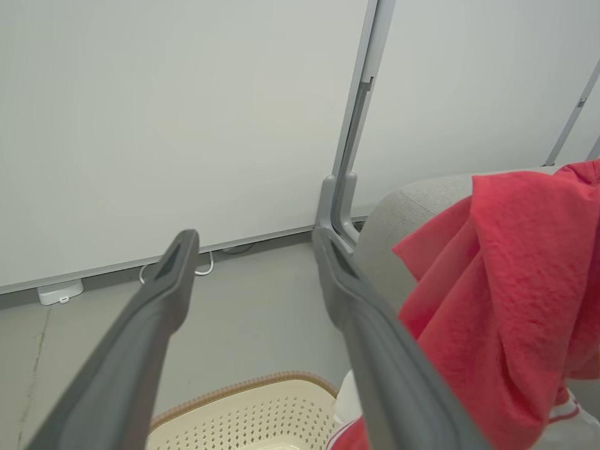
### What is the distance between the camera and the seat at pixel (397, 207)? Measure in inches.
About 23.9 inches from the camera.

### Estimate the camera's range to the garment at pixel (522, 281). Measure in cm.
I'd say 17.9 centimeters.

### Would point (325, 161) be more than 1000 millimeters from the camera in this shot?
No.

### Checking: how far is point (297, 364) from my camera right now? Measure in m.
Estimated at 0.637 meters.

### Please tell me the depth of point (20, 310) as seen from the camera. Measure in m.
Looks like 0.614 meters.

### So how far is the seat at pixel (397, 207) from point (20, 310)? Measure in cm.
Best guess: 85.2 centimeters.

